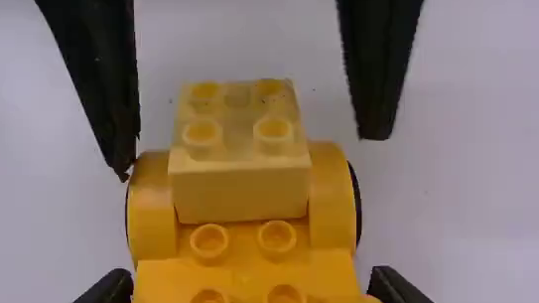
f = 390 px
Q: What's the depth of the pale yellow block in this frame? Tell me briefly.
A: Looks like 3.5 in.
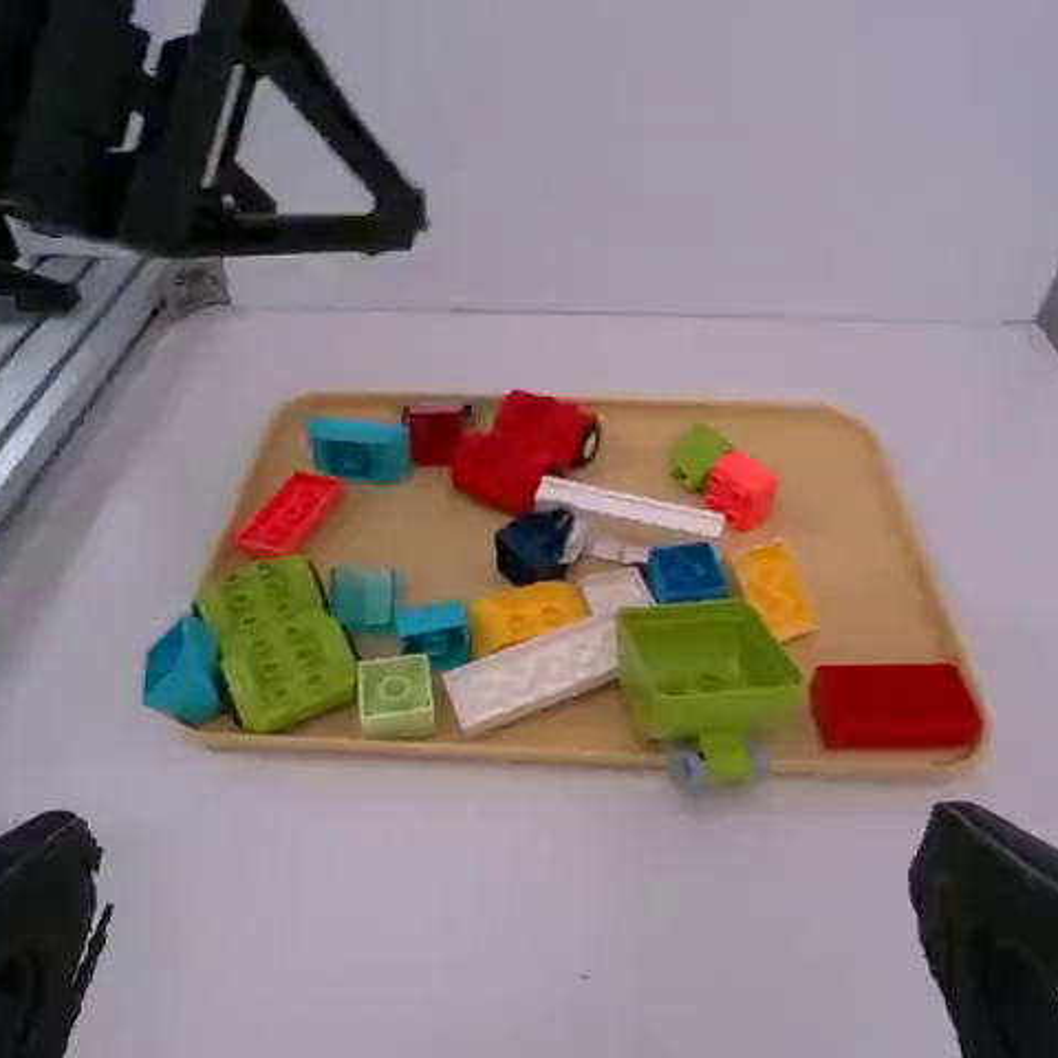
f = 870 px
Q: What's the depth of the dark red block in this frame? Tell me briefly.
A: Looks like 14.9 in.
